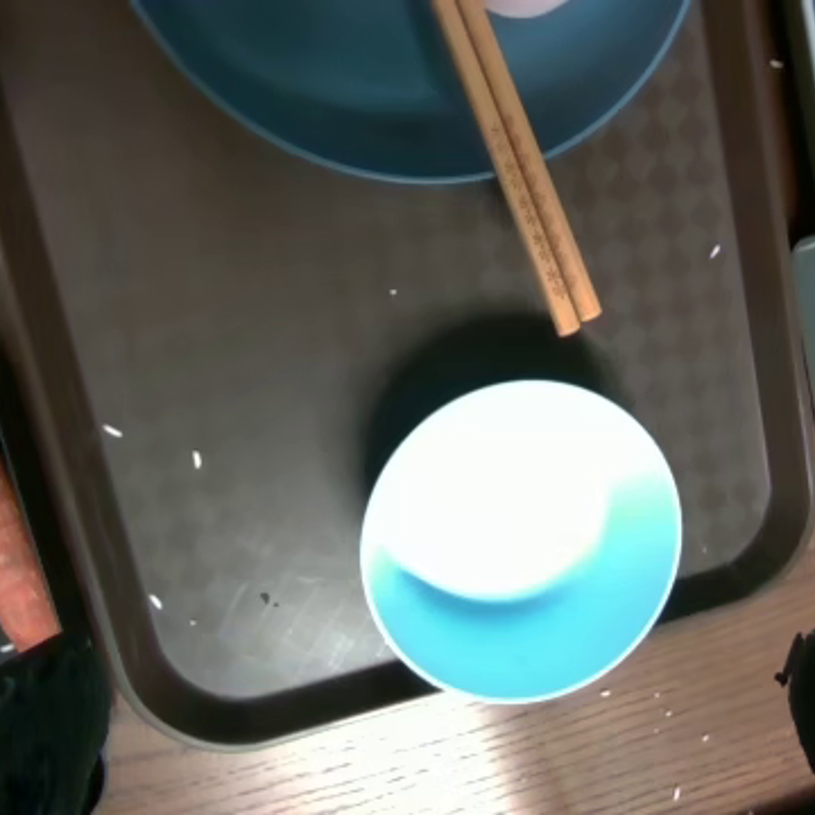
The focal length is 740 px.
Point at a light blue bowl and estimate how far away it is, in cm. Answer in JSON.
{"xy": [521, 539], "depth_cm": 31.0}
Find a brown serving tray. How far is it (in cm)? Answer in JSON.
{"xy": [259, 385], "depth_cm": 28.6}
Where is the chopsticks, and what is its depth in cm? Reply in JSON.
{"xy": [517, 168], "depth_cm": 23.8}
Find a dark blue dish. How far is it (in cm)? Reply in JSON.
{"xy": [349, 93], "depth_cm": 27.7}
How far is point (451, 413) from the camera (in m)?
0.254
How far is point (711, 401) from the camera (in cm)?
32.3
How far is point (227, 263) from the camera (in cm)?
27.8
